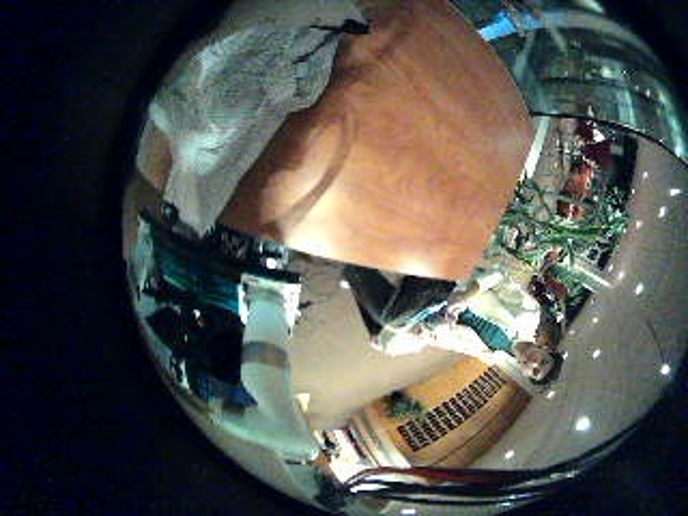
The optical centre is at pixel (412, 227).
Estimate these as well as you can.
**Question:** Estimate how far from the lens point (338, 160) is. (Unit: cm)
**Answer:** Around 21.1 centimetres.

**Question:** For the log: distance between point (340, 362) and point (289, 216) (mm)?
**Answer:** Estimated: 2197 millimetres.

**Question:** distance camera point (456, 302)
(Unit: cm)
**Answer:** Looks like 74.5 centimetres.

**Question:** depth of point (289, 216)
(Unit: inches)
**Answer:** The depth is 7.9 inches.

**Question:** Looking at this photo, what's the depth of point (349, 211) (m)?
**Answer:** Somewhere near 0.248 metres.

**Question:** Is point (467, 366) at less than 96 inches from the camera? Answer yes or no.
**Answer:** no

